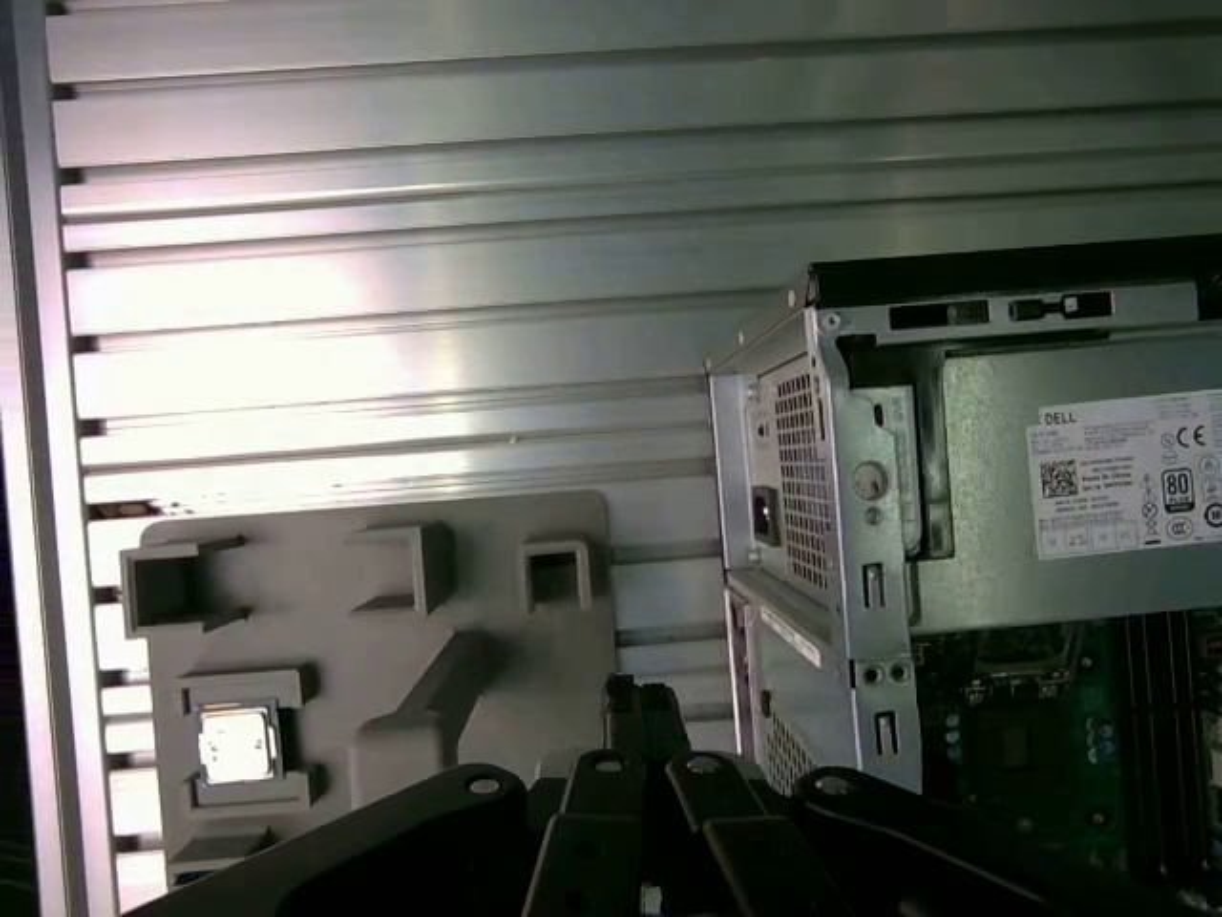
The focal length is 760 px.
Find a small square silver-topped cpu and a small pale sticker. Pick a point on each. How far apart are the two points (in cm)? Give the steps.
Small square silver-topped cpu: at (235, 734), depth ≈ 34.1 cm
Small pale sticker: at (1127, 472), depth ≈ 20.9 cm
Difference across the image ≈ 33.6 cm
Depth difference = 34.1 - 20.9 = 13.2 cm
Distance = √(difference across the image² + depth difference²) = √(33.6² + 13.2²) = 36.1 cm
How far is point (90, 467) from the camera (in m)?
0.36
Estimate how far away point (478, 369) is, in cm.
36.1
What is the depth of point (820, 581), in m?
0.26
